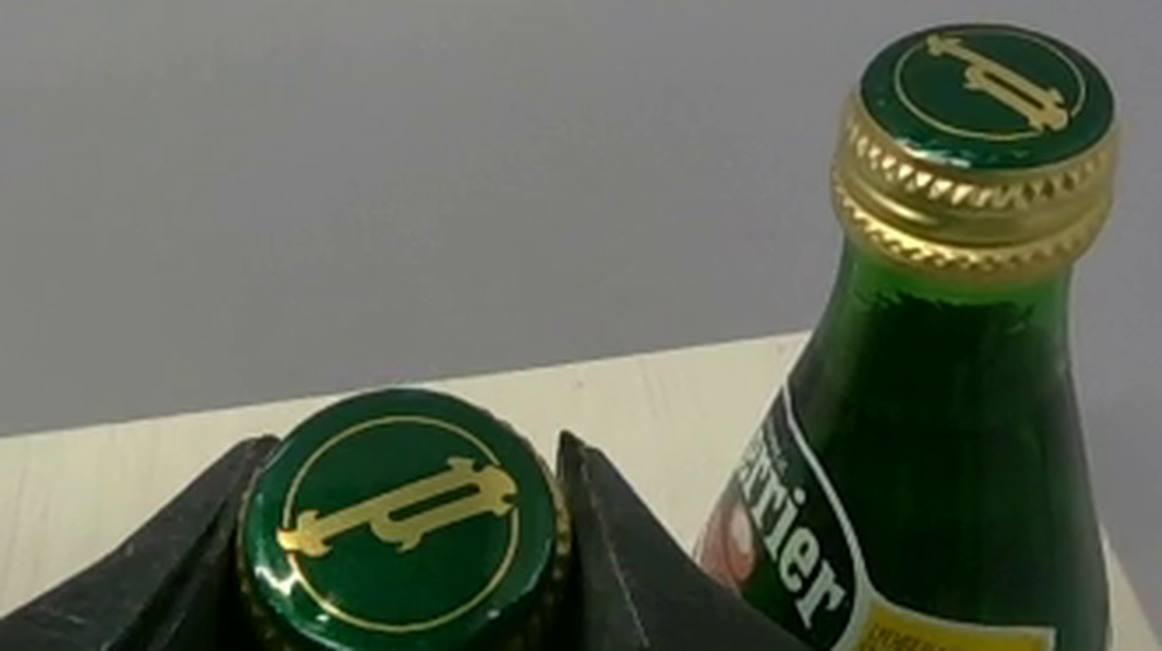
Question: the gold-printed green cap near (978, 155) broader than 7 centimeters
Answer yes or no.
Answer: no

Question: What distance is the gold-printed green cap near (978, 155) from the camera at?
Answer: 13.4 centimeters

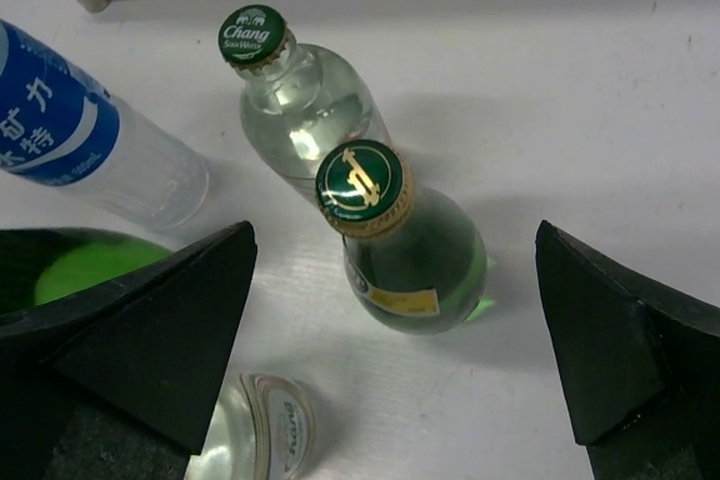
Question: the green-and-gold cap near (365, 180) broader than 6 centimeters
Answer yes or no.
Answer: no

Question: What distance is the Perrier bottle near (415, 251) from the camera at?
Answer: 17.2 centimeters

